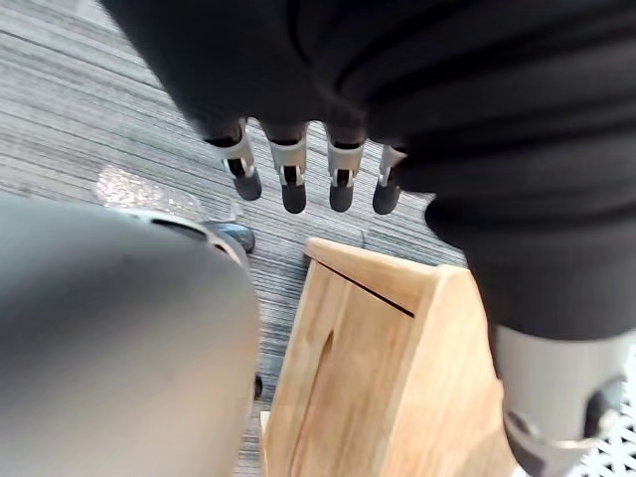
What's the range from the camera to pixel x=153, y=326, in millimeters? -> Depth: 76 mm.
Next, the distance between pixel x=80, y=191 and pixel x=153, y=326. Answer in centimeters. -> I get 60 cm.
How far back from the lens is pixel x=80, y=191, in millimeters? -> Its depth is about 525 mm.
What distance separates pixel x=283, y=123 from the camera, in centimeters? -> Close to 10 cm.
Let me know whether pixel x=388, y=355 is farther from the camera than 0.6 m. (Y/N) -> N
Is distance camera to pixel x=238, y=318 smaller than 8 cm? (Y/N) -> N
